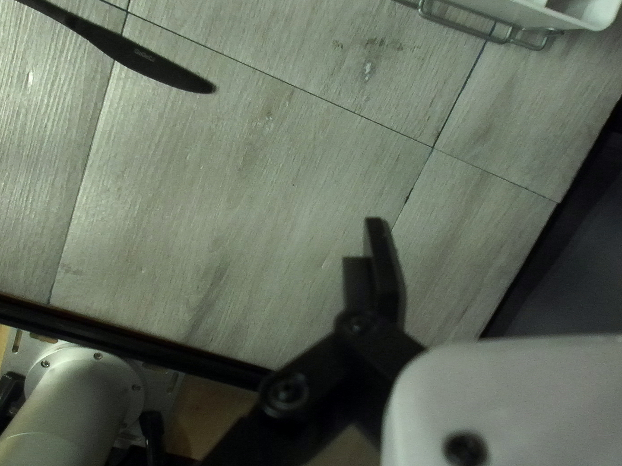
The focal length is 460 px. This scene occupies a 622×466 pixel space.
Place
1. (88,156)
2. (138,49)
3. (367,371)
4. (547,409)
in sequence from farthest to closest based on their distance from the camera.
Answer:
(88,156) > (138,49) > (367,371) > (547,409)

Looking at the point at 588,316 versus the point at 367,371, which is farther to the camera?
the point at 588,316

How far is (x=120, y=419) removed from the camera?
1.616 feet

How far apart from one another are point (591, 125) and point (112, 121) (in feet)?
1.550

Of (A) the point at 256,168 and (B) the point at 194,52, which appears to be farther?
(A) the point at 256,168

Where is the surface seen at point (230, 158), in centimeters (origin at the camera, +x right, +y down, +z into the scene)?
(-7.8, -7.3, 45.7)

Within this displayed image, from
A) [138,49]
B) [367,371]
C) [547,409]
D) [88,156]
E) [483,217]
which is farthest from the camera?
[483,217]

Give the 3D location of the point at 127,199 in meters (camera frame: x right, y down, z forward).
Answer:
(-0.179, -0.033, 0.466)

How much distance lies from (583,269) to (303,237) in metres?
0.335

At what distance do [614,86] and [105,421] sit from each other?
599mm

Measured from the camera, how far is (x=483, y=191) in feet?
1.593

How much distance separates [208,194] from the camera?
0.469 m

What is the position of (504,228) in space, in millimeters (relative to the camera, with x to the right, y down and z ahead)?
(213, -5, 503)

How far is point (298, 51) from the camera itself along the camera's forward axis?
426 millimetres

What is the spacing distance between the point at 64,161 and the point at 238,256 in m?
0.187

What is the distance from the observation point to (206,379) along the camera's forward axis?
0.524 meters

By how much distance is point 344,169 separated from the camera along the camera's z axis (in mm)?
467

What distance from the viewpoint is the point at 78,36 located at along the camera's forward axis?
1.350 feet

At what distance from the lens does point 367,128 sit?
0.454 metres

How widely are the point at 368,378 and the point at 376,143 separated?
381 mm

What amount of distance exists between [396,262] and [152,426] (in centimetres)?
52.2

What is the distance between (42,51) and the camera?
414 mm
